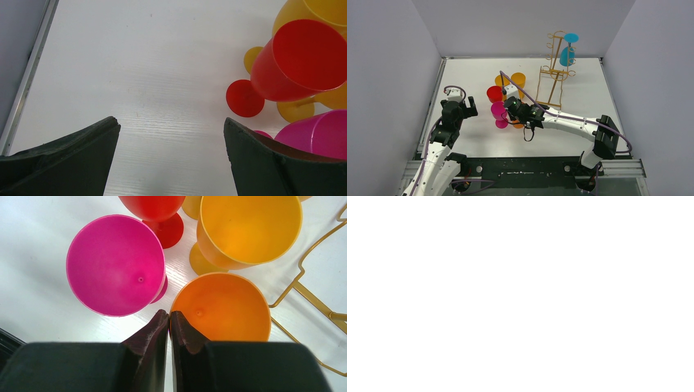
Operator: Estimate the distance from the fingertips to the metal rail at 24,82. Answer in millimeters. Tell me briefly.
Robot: 341 mm away.
